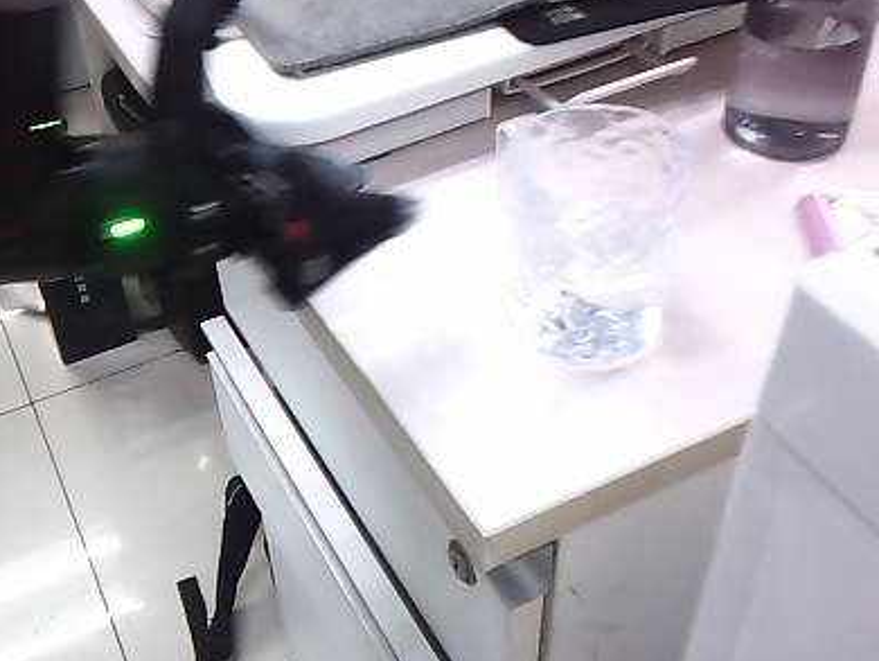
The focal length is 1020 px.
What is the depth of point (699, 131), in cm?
62.7
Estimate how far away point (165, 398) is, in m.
1.588
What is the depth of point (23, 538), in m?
1.409
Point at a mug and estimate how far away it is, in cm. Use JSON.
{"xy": [584, 233], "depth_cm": 43.4}
